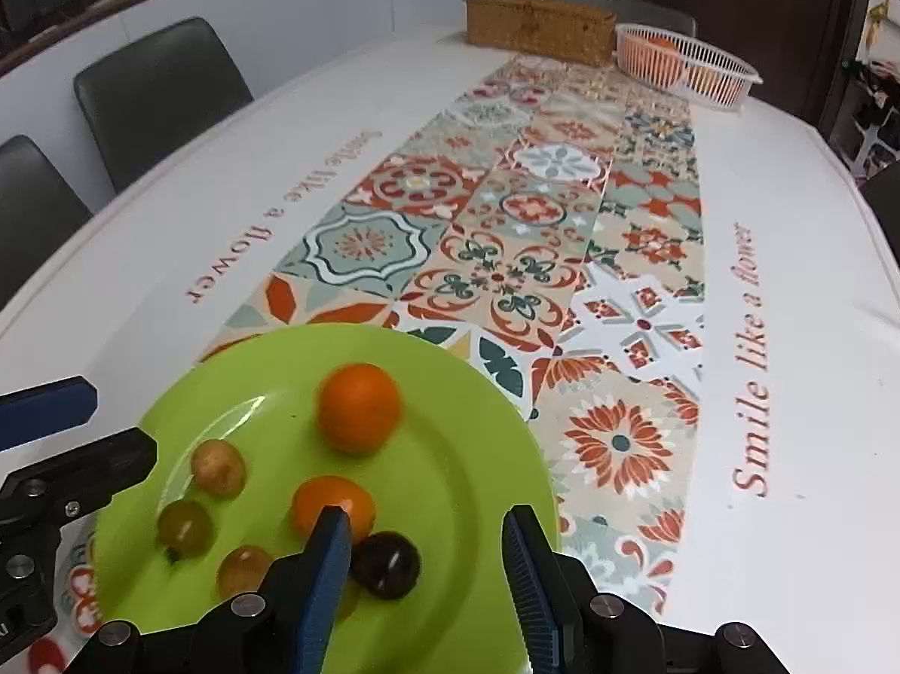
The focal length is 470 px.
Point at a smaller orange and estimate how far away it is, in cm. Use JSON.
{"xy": [359, 395], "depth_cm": 20.3}
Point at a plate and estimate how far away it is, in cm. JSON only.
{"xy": [413, 667], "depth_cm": 16.0}
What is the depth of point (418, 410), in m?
0.225
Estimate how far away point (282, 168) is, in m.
0.406
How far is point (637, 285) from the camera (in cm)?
29.1
